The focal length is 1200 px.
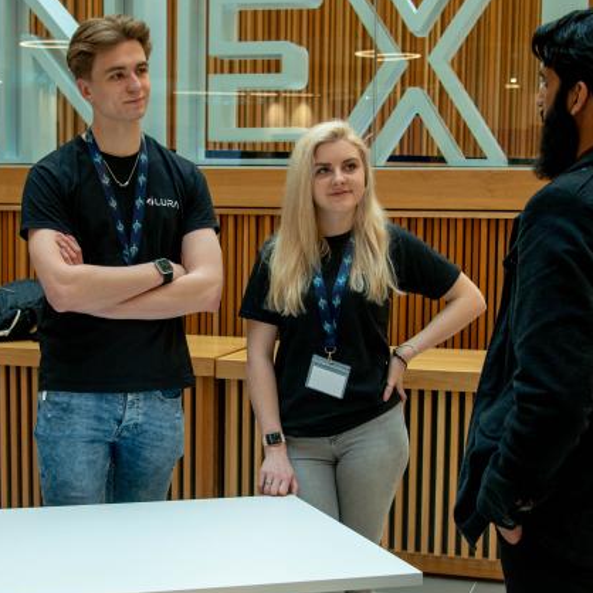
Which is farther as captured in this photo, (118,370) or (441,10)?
(441,10)

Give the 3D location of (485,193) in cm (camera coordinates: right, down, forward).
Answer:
(79, -43, 508)

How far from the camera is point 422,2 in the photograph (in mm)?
5223

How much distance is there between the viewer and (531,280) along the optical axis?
1.93 m

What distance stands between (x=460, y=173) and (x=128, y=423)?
2581 millimetres

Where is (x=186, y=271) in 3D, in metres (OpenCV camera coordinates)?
(-0.28, -0.06, 3.03)

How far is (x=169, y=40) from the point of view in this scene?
5444 millimetres

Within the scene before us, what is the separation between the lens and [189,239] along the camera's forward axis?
10.1 ft

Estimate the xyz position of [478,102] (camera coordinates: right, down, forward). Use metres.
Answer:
(0.77, -0.82, 5.15)

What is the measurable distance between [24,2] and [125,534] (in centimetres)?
369

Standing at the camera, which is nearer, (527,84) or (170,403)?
(170,403)

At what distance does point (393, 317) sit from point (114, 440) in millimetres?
2530

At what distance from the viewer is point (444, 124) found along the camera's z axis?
16.9 feet

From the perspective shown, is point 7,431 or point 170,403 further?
point 7,431

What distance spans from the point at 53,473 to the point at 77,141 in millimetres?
839

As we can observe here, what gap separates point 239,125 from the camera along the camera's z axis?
5.38 meters

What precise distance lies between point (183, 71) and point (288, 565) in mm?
3512

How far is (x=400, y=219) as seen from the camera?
526cm

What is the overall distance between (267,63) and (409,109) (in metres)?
0.69

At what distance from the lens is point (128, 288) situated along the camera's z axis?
2.86 meters

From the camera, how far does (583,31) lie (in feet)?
6.50
